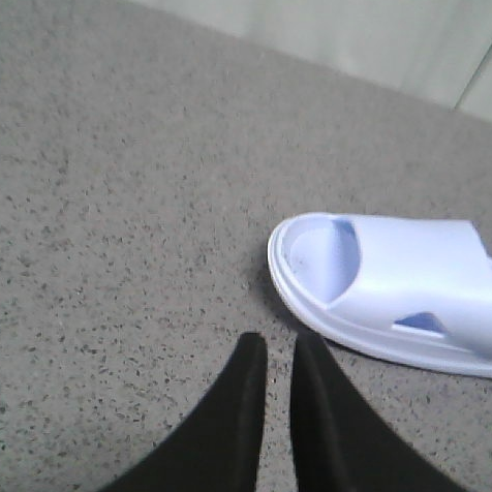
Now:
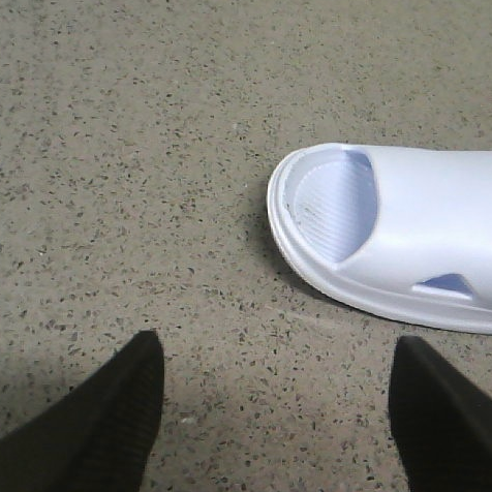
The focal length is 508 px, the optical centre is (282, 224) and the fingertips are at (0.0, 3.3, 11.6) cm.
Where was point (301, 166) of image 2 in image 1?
[296, 228]
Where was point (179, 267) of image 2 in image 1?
[192, 308]
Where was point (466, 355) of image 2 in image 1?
[444, 391]
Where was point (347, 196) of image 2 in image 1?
[335, 254]
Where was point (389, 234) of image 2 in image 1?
[369, 280]
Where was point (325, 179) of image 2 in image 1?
[315, 240]
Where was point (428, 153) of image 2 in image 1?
[401, 222]
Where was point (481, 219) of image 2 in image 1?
[446, 269]
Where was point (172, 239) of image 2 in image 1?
[186, 285]
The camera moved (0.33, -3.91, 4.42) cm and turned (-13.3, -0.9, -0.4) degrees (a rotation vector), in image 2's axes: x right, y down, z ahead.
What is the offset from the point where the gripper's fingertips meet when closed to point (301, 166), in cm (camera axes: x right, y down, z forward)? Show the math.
In image 1: (296, 228)
Lens distortion: small
Corrected for the turn = (296, 228) rotated by (13.3, 0.9, 0.4) degrees = (305, 108)
Shift in y = 108 - 166 = -58 px
Pixels from centre = 108 - 224 = -116 px
Depth = (focal length * move down - pixels from centre * move ahead) / shift = (508 * (-3.91) - (-116) * 4.42) / (-58) = (-1986.28 - (-512.72)) / (-58) = -1473.56 / (-58) = 25.4 cm
Right of the camera = (x - centre x) * depth / focal length = (301 - 282) * 25.4 / 508 = 0.9 cm
Down from the camera = (y - centre y) * depth / focal length = (166 - 224) * 25.4 / 508 = -2.9 cm
Offset = (right, down, depth) - fingertips = (0.9, -2.9, 25.4) - (0.0, 3.3, 11.6) = (0.9, -6.2, 13.8) cm
Between the fingers? no
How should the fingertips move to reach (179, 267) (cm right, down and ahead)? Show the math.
In image 1: (192, 308)
Lens distortion: small
Corrected for the turn = (192, 308) rotated by (13.3, 0.9, 0.4) degrees = (201, 189)
Shift in y = 189 - 267 = -78 px
Pixels from centre = 189 - 224 = -35 px
Depth = (focal length * move down - pixels from centre * move ahead) / shift = (508 * (-3.91) - (-35) * 4.42) / (-78) = (-1986.28 - (-154.7)) / (-78) = -1831.58 / (-78) = 23.5 cm
Right of the camera = (x - centre x) * depth / focal length = (179 - 282) * 23.5 / 508 = -4.8 cm
Down from the camera = (y - centre y) * depth / focal length = (267 - 224) * 23.5 / 508 = 2.0 cm
Offset = (right, down, depth) - fingertips = (-4.8, 2.0, 23.5) - (0.0, 3.3, 11.6) = (-4.8, -1.3, 11.9) cm
Between the fingers? no
